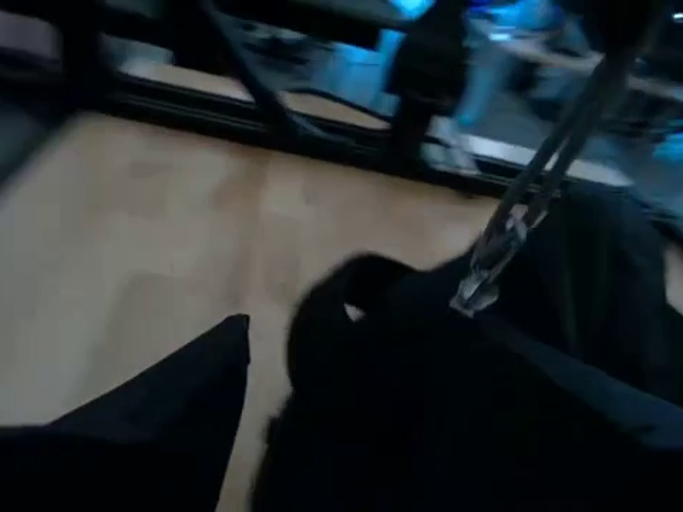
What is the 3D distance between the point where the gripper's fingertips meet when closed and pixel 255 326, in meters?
0.213

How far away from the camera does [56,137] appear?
0.412 m

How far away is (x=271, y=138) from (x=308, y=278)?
0.216 meters

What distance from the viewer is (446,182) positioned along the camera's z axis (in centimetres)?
55.5

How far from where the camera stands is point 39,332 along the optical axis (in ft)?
0.859

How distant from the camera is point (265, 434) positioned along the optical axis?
256mm

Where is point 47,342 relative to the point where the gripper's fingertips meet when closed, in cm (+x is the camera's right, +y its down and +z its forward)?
(-17.6, 3.1, 14.9)

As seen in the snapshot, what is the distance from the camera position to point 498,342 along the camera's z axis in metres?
0.090

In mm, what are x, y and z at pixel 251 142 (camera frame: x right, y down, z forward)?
(-100, -125, 504)

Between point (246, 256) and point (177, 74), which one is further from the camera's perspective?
point (177, 74)

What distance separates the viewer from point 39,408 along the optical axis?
9.05 inches

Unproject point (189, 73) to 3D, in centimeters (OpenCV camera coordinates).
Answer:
(-19.0, -22.9, 56.6)

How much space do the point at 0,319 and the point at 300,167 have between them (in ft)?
1.006

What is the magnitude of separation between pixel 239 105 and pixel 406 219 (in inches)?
9.18

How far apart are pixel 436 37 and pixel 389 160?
136 mm

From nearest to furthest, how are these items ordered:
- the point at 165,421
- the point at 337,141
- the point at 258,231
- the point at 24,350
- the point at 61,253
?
the point at 165,421 → the point at 24,350 → the point at 61,253 → the point at 258,231 → the point at 337,141

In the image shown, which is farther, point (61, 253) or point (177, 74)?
point (177, 74)

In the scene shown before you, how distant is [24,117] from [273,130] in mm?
244

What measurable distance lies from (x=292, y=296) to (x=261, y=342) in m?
0.050

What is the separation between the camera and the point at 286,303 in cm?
33.5

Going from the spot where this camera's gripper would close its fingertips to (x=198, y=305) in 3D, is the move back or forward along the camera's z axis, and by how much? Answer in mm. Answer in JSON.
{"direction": "forward", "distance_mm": 202}

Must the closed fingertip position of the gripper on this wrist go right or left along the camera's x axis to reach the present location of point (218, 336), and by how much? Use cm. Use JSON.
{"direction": "left", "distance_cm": 2.9}

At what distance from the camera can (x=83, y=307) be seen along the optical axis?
28.3 centimetres

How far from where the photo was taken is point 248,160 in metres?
0.468

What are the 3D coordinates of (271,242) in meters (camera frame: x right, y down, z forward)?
(-0.059, -0.011, 0.381)

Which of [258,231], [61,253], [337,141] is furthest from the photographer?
[337,141]

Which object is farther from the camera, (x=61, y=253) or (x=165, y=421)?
(x=61, y=253)
